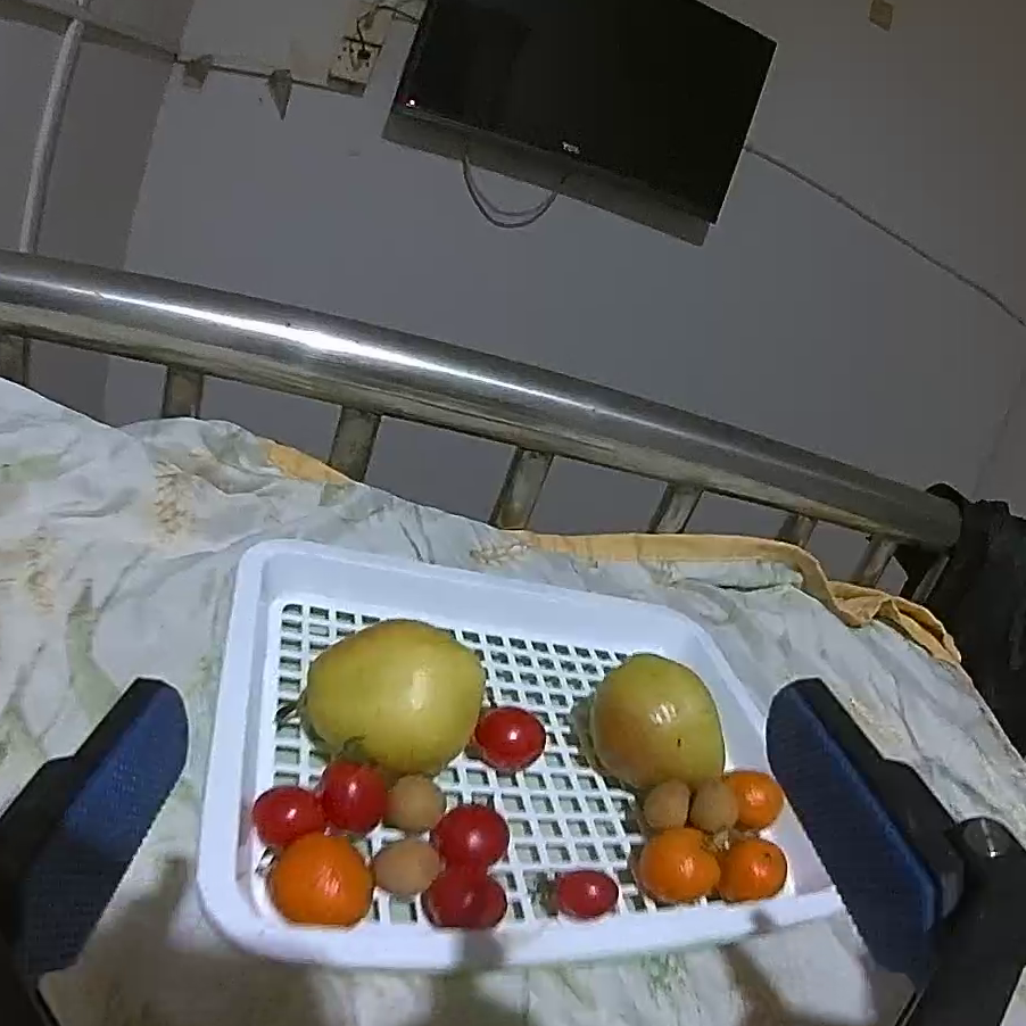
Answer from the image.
(1) With a gradient filter shading the upper part of the frame, which of the large yellow-green fruit at pixel [396, 695] or the dark television receives heavier shading?
Solution: The dark television
(2) To make the large yellow-green fruit at pixel [396, 695] bump the dark television by a sideways shove, should the shove go leftward or rightward, as the camera sees it?
Solution: Rightward
(3) If the image were rotated 180 degrees in its own plane, which side of the large yellow-green fruit at pixel [396, 695] would the dark television be on, right or left?
Solution: Left
